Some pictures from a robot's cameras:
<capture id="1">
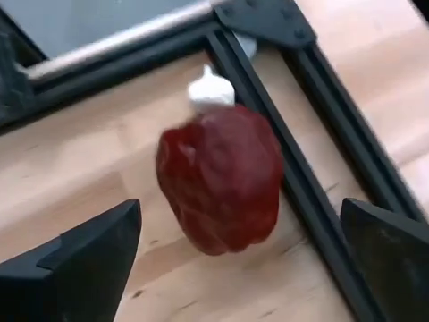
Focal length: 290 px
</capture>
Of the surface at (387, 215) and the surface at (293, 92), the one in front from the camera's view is the surface at (387, 215).
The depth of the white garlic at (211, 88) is 202 mm.
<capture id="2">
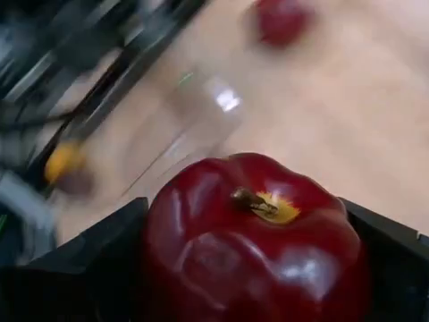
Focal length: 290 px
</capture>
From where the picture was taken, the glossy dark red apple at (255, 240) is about 67 mm away.
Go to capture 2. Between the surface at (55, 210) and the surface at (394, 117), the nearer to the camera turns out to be the surface at (394, 117).
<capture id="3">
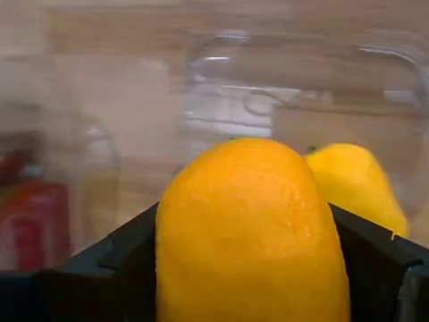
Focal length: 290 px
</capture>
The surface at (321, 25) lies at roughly 158 mm from the camera.
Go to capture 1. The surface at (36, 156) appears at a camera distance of 209 mm.
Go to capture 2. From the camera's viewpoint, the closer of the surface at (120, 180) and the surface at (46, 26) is the surface at (46, 26).
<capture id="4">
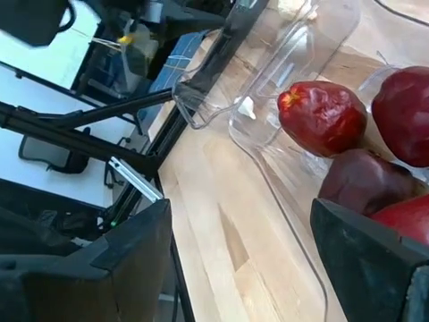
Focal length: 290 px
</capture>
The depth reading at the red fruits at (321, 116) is 258 mm.
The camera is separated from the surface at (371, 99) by 301 mm.
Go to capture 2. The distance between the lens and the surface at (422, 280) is 62 mm.
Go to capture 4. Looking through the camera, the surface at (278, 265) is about 327 mm away.
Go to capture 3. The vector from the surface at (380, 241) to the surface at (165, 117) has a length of 171 mm.
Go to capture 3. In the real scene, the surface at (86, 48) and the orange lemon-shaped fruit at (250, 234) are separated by 221 mm, point to point.
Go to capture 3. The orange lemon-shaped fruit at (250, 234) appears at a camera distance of 68 mm.
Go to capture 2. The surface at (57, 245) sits 577 mm from the camera.
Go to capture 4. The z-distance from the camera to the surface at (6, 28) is 249 mm.
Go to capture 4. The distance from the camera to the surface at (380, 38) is 318 mm.
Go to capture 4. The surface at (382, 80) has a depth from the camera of 299 mm.
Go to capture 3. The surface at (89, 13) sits 219 mm from the camera.
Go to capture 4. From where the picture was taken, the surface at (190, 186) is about 543 mm away.
